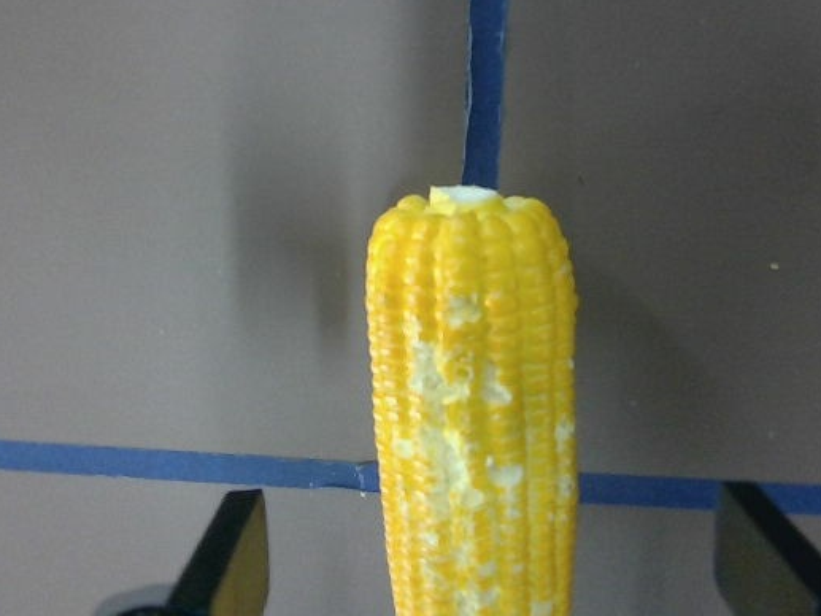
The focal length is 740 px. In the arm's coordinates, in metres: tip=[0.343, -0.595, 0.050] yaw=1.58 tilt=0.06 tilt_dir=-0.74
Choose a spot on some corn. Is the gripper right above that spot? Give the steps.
Corn: pixel (470, 394)
Where the gripper would land: (484, 486)
Gap right in the picture ≈ -0.003 m
Gap up in the picture ≈ 0.022 m
Picture right, in the arm's axes = (cos(yaw), sin(yaw)) = (cos(1.58), sin(1.58)) = (-0.009, 1.000)
Picture up, in the arm's axes = (-sin(yaw), cos(yaw)) = (-1.000, -0.009)
Move = gap right × picture right + gap up × picture up = -0.003 × (-0.009, 1.000) + 0.022 × (-1.000, -0.009) = (-0.022, -0.003) m
New position = tip + move = (0.343, -0.595) + (-0.022, -0.003) = (0.321, -0.598) m
Distance to move = √((-0.022)² + (-0.003)²) = 0.022 m
Lined up (within 0.02 m)? 0.022 ≥ 0.02, so no
